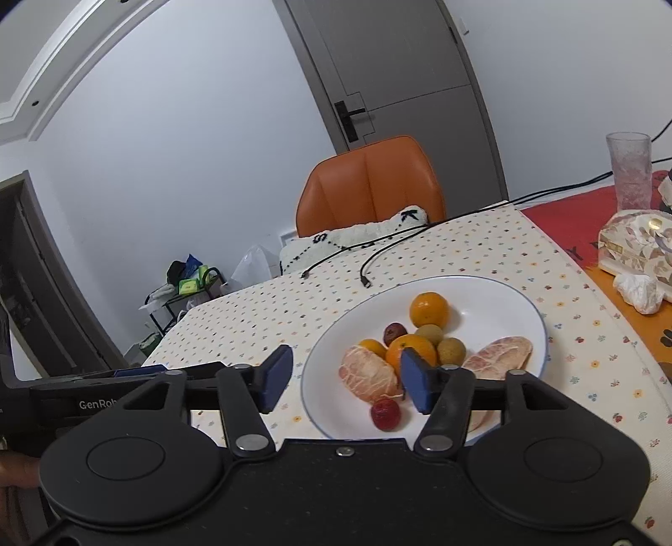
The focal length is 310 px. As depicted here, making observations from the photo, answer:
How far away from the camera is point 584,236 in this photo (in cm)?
34.2

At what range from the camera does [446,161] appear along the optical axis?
1611 mm

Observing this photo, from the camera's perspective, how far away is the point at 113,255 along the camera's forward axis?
202.1cm

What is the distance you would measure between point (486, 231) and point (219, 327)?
1.572 feet

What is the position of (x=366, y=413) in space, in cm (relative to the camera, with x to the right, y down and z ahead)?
(1.7, 11.2, 24.6)

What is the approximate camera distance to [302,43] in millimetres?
1347

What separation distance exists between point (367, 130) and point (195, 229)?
1250 mm

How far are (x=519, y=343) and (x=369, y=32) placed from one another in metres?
1.753

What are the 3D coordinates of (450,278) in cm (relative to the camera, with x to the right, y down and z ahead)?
(10.8, -0.1, 31.3)

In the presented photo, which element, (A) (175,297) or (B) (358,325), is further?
(A) (175,297)

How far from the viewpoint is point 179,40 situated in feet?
4.325

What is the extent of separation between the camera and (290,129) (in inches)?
62.88

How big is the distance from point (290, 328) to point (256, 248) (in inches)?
55.20

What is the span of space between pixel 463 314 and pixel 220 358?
1.102 ft

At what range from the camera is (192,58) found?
54.55 inches

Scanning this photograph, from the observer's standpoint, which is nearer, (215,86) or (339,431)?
(339,431)

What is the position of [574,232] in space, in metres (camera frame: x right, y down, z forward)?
(0.327, -0.066, 0.359)

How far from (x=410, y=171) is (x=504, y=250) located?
0.491 m

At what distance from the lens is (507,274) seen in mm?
347

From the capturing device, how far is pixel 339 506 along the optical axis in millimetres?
41

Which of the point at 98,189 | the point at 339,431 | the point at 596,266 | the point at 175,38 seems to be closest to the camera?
the point at 339,431

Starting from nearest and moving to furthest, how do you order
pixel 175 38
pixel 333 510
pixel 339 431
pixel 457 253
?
pixel 333 510
pixel 339 431
pixel 457 253
pixel 175 38

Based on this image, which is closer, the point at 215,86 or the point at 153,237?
the point at 215,86
